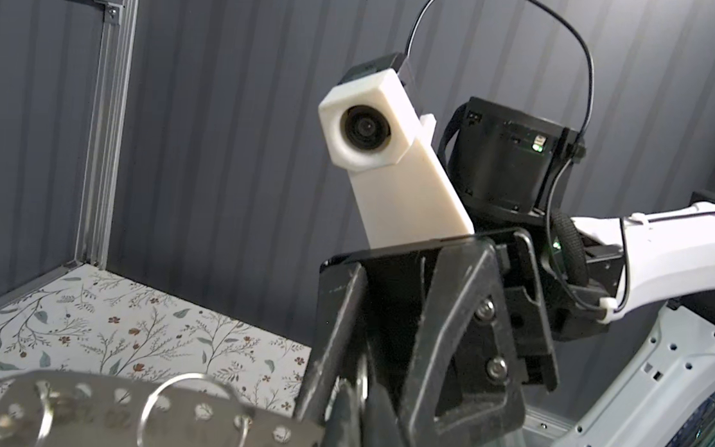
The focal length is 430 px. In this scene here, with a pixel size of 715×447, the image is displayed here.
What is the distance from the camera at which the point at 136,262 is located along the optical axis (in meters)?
0.851

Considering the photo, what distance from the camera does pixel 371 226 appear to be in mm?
211

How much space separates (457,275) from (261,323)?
0.722 meters

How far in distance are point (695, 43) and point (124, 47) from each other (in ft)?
2.911

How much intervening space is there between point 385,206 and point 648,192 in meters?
0.627

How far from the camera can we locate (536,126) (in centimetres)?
24.6

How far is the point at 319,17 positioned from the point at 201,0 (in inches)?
8.04

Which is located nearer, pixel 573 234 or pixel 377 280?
pixel 377 280

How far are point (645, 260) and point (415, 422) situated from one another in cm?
28.0

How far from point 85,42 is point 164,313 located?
0.430 m

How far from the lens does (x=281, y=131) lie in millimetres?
723

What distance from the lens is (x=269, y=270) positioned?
2.638ft

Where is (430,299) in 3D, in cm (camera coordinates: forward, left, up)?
(16.2, -2.7, -2.5)

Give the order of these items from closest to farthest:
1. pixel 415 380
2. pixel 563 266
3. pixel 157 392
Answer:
1. pixel 157 392
2. pixel 415 380
3. pixel 563 266

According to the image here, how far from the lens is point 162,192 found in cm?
79.7

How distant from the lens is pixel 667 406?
41.5cm

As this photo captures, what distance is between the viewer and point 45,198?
0.707m

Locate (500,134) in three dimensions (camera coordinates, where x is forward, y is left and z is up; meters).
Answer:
(0.246, -0.083, 0.049)

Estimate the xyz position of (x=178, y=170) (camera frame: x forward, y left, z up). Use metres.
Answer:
(0.778, 0.324, 0.093)

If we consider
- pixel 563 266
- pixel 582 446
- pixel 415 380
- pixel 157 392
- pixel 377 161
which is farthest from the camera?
pixel 582 446

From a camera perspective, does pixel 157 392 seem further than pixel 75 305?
No

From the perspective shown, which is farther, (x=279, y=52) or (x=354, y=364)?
(x=279, y=52)

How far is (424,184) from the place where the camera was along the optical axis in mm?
191
